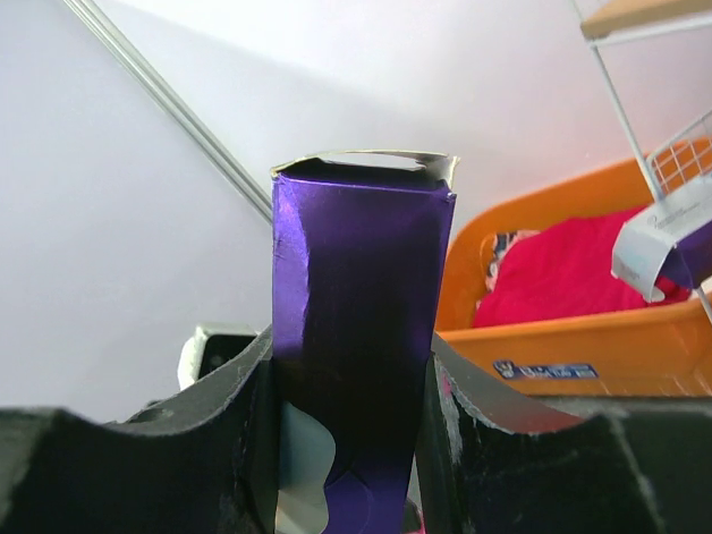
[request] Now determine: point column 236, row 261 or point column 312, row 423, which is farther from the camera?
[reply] Point column 236, row 261.
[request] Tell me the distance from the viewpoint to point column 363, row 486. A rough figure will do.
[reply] 123 millimetres.
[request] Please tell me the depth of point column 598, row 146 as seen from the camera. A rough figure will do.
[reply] 583 millimetres.
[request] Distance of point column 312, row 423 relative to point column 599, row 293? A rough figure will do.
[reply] 493 millimetres.
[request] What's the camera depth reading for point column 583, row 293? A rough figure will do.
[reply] 535 millimetres.
